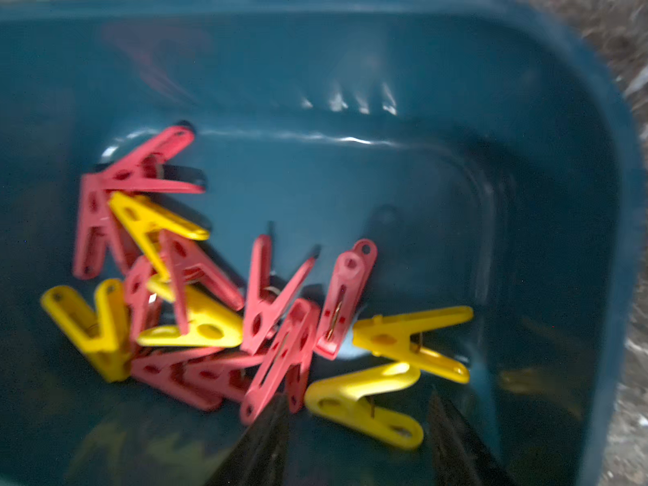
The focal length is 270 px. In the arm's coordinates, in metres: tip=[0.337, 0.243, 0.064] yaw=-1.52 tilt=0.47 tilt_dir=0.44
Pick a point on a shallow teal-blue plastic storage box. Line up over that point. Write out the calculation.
Shallow teal-blue plastic storage box: pixel (426, 127)
Spot straight below the gripper: (373, 358)
Offset right in the image ≈ 0.023 m
Offset up in the image ≈ 0.098 m
Image right, in the arm's axes = (cos(yaw), sin(yaw)) = (cos(-1.52), sin(-1.52)) = (0.051, -0.999)
Image up, in the arm's axes = (-sin(yaw), cos(yaw)) = (0.999, 0.051)
Move = offset right × image right + offset up × image up = 0.023 × (0.051, -0.999) + 0.098 × (0.999, 0.051) = (0.099, -0.018) m
Goal = tip + move = (0.337, 0.243) + (0.099, -0.018) = (0.436, 0.225) m
Length of the move = √(0.099² + (-0.018)²) = 0.101 m
Lined up before the move (within 0.02 m)? 0.101 ≥ 0.02, so no
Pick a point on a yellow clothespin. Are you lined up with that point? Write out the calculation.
Yellow clothespin: pixel (334, 400)
Spot straight below the gripper: (373, 358)
Offset right in the image ≈ -0.019 m
Offset up in the image ≈ -0.021 m
Image right, in the arm's axes = (cos(yaw), sin(yaw)) = (cos(-1.52), sin(-1.52)) = (0.051, -0.999)
Image up, in the arm's axes = (-sin(yaw), cos(yaw)) = (0.999, 0.051)
Move = offset right × image right + offset up × image up = -0.019 × (0.051, -0.999) + (-0.021) × (0.999, 0.051) = (-0.022, 0.018) m
Goal = tip + move = (0.337, 0.243) + (-0.022, 0.018) = (0.315, 0.261) m
Length of the move = √((-0.022)² + 0.018²) = 0.028 m
Lined up (within 0.02 m)? 0.028 ≥ 0.02, so no
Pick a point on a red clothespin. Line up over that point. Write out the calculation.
Red clothespin: pixel (353, 265)
Spot straight below the gripper: (373, 358)
Offset right in the image ≈ -0.006 m
Offset up in the image ≈ 0.044 m
Image right, in the arm's axes = (cos(yaw), sin(yaw)) = (cos(-1.52), sin(-1.52)) = (0.051, -0.999)
Image up, in the arm's axes = (-sin(yaw), cos(yaw)) = (0.999, 0.051)
Move = offset right × image right + offset up × image up = -0.006 × (0.051, -0.999) + 0.044 × (0.999, 0.051) = (0.044, 0.008) m
Goal = tip + move = (0.337, 0.243) + (0.044, 0.008) = (0.381, 0.251) m
Length of the move = √(0.044² + 0.008²) = 0.045 m
Lined up before the move (within 0.02 m)? 0.045 ≥ 0.02, so no
